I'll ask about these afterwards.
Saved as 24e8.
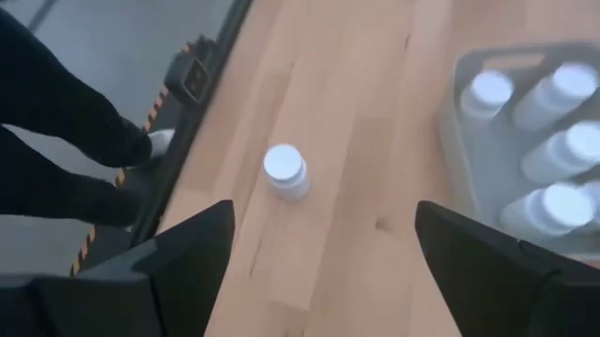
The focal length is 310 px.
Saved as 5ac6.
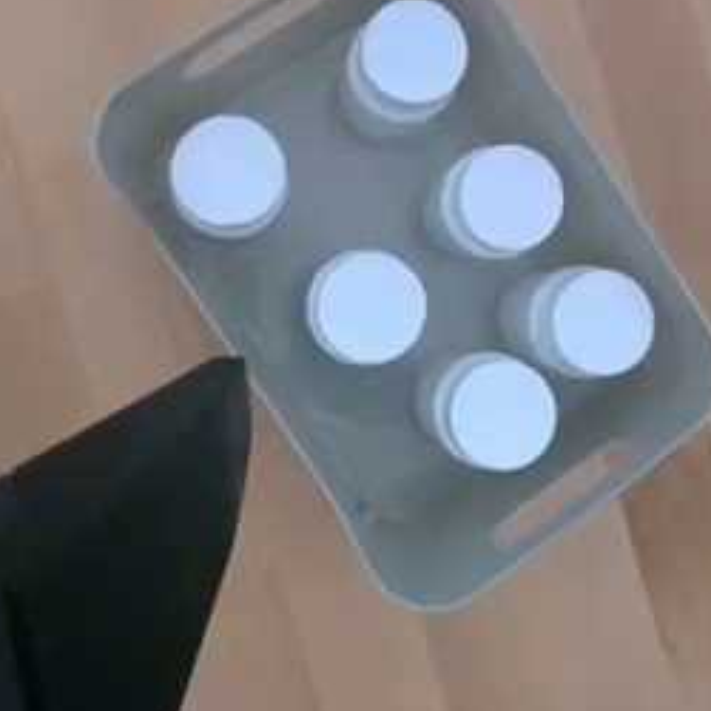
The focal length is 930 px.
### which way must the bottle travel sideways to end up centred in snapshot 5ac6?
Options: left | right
left

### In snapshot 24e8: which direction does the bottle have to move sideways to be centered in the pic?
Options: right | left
left

